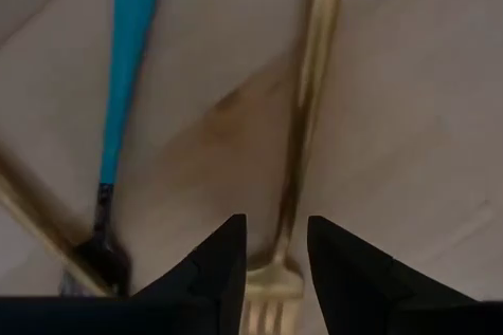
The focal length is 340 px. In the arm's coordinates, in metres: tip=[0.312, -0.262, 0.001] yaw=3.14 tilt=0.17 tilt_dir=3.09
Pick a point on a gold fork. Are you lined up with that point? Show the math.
Gold fork: pixel (303, 117)
Spot straight below the gripper: (277, 224)
Offset right in the image ≈ 0.007 m
Offset up in the image ≈ 0.035 m
Image right, in the arm's axes = (cos(yaw), sin(yaw)) = (cos(3.14), sin(3.14)) = (-1.000, 0.002)
Image up, in the arm's axes = (-sin(yaw), cos(yaw)) = (-0.002, -1.000)
Move = offset right × image right + offset up × image up = 0.007 × (-1.000, 0.002) + 0.035 × (-0.002, -1.000) = (-0.007, -0.035) m
New position = tip + move = (0.312, -0.262) + (-0.007, -0.035) = (0.305, -0.297) m
Distance to move = √((-0.007)² + (-0.035)²) = 0.036 m
Lined up (within 0.02 m)? 0.036 ≥ 0.02, so no
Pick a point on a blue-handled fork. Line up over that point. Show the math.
Blue-handled fork: pixel (121, 96)
Spot straight below the gripper: (277, 224)
Offset right in the image ≈ -0.044 m
Offset up in the image ≈ 0.043 m
Image right, in the arm's axes = (cos(yaw), sin(yaw)) = (cos(3.14), sin(3.14)) = (-1.000, 0.002)
Image up, in the arm's axes = (-sin(yaw), cos(yaw)) = (-0.002, -1.000)
Move = offset right × image right + offset up × image up = -0.044 × (-1.000, 0.002) + 0.043 × (-0.002, -1.000) = (0.044, -0.043) m
New position = tip + move = (0.312, -0.262) + (0.044, -0.043) = (0.356, -0.305) m
Distance to move = √(0.044² + (-0.043)²) = 0.062 m
Lined up already (within 0.02 m)? 0.062 ≥ 0.02, so no
